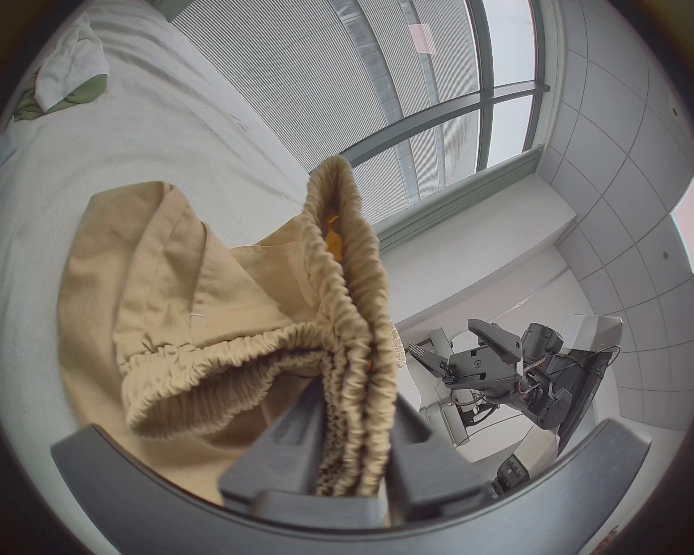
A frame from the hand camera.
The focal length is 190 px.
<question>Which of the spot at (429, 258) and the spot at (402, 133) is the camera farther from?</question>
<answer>The spot at (429, 258).</answer>
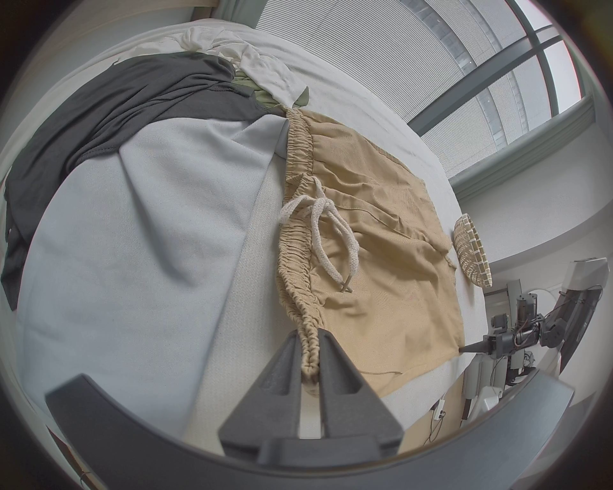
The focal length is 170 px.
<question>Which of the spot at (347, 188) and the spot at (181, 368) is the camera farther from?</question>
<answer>The spot at (347, 188).</answer>
